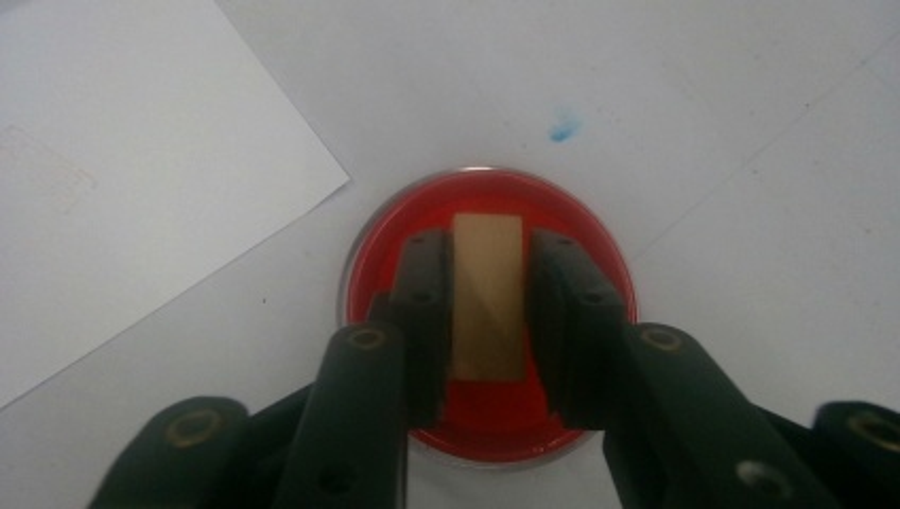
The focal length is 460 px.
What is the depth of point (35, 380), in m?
0.115
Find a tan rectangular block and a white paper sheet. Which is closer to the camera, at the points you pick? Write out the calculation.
Tan rectangular block: at (489, 291), depth ≈ 9.8 cm
White paper sheet: at (128, 160), depth ≈ 13.3 cm
Depths: 9.8 < 13.3
Closer to the camera: tan rectangular block
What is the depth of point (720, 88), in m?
0.164
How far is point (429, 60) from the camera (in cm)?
15.3
